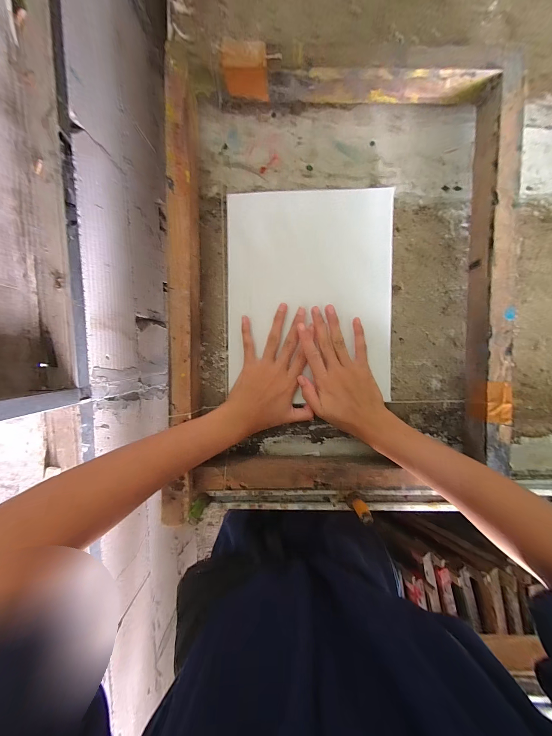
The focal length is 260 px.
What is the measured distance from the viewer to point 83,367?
57.3 centimetres

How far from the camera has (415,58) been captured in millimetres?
292

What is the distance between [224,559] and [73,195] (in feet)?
2.540

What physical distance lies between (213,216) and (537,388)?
1.628 ft

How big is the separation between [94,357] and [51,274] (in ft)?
0.618

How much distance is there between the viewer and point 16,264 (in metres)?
0.507

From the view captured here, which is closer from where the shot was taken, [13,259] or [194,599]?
[194,599]

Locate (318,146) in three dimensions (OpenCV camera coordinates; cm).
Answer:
(5.6, -29.0, 34.2)

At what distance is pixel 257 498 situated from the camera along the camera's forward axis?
338 millimetres

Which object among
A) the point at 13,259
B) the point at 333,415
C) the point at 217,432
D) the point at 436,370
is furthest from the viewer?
the point at 13,259

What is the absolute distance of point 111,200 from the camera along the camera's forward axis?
0.686 m

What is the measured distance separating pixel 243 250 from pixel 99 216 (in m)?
0.543

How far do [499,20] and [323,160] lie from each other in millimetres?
285

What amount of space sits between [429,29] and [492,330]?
0.399 meters

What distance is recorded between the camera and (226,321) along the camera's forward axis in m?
0.343

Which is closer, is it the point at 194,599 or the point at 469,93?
the point at 469,93

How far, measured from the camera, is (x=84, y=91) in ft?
1.991

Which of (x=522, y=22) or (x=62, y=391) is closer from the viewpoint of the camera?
(x=522, y=22)

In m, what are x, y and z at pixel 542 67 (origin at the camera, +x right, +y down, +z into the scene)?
(0.348, -0.392, 0.340)

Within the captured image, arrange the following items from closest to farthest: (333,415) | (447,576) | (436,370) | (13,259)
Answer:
1. (333,415)
2. (436,370)
3. (13,259)
4. (447,576)

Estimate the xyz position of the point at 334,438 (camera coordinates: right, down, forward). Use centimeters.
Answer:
(8.0, 9.6, 35.9)

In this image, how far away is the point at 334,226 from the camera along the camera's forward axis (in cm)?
33.8

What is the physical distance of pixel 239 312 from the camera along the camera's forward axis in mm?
340
